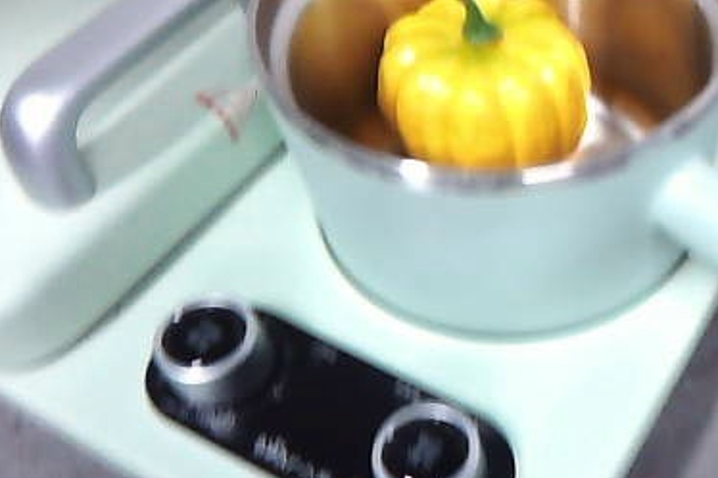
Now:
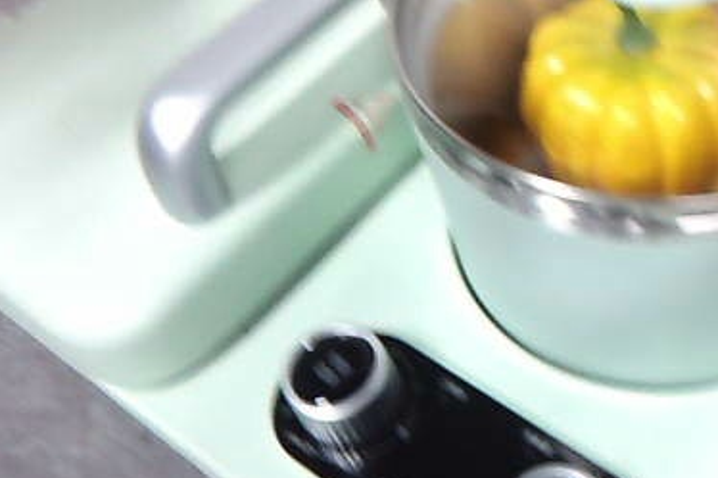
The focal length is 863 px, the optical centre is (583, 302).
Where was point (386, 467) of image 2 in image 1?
[261, 421]
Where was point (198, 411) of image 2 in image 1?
[73, 389]
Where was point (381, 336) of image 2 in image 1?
[252, 310]
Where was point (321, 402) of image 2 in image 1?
[194, 365]
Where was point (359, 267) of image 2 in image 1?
[230, 248]
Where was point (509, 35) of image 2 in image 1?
[365, 33]
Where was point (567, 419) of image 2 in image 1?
[431, 369]
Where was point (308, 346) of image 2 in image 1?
[179, 317]
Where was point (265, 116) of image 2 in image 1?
[129, 106]
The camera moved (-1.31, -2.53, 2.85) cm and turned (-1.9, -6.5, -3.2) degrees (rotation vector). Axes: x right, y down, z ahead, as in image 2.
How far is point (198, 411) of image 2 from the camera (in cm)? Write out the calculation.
Match in image 1: (73, 389)
Lens distortion: small
Corrected for the turn = (73, 389) rotated by (1.9, 6.5, 3.2) degrees = (195, 332)
Parallax in y = 332 - 411 = -79 px
Pixels from centre = 332 - 302 = 30 px
Depth = (focal length · move down - pixels from centre · move ahead) / parallax = (863 · (-2.53) - 30 · 2.85) / (-79) = (-2183.39 - 85.5) / (-79) = -2268.89 / (-79) = 28.7 cm
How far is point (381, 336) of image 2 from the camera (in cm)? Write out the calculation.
Match in image 1: (252, 310)
Lens distortion: small
Corrected for the turn = (252, 310) rotated by (1.9, 6.5, 3.2) degrees = (361, 266)
Parallax in y = 266 - 336 = -70 px
Pixels from centre = 266 - 302 = -36 px
Depth = (focal length · move down - pixels from centre · move ahead) / parallax = (863 · (-2.53) - (-36) · 2.85) / (-70) = (-2183.39 - (-102.6)) / (-70) = -2080.79 / (-70) = 29.7 cm
